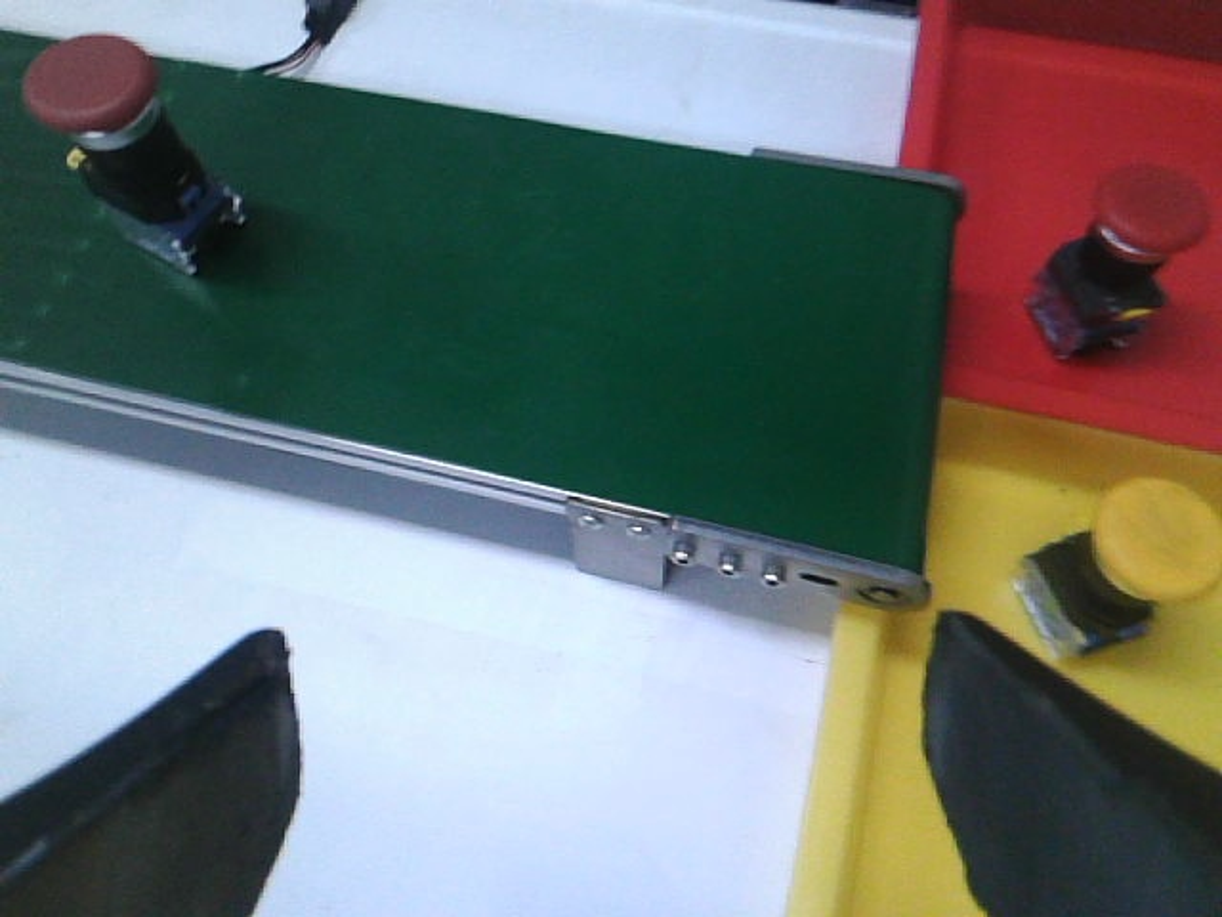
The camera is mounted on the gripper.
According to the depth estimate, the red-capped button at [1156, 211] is 0.332 meters from the camera.
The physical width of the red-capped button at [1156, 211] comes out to 0.037 meters.
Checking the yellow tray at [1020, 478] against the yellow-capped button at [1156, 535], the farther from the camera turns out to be the yellow tray.
